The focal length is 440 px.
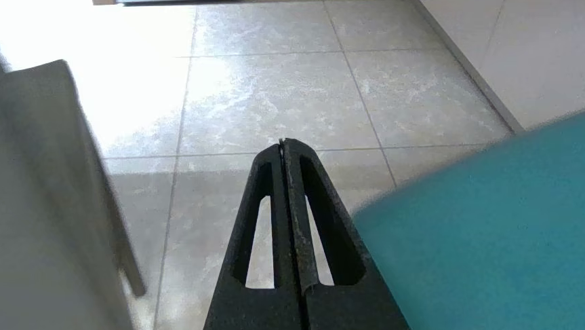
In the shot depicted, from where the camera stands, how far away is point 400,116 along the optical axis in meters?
1.481

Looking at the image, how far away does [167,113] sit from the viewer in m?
1.418

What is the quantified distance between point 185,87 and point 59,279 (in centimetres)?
137.1

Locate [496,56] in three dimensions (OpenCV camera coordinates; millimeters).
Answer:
(567, -304, 1286)

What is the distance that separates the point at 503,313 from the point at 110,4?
7.146ft

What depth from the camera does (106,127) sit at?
134.6 centimetres

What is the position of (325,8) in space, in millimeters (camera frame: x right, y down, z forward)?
(147, -720, 2047)

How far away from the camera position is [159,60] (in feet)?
5.427

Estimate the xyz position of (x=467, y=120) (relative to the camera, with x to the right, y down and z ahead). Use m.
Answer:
(0.564, -0.144, 1.486)

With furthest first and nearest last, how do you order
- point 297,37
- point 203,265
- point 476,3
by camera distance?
point 297,37 → point 476,3 → point 203,265

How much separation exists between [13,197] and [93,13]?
2058 mm

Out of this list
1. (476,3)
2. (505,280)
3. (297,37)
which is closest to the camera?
(505,280)

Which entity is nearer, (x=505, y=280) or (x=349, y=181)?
(x=505, y=280)

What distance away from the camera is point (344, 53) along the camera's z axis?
1.757m

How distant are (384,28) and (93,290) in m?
1.858

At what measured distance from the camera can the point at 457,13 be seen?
1.492 metres

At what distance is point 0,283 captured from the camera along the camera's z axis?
201 mm

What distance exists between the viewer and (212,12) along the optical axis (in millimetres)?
1978

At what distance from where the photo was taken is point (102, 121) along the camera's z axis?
4.486ft

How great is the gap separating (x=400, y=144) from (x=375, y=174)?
0.169 meters

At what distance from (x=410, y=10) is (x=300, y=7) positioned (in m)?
0.498

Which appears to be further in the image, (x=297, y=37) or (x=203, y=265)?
(x=297, y=37)
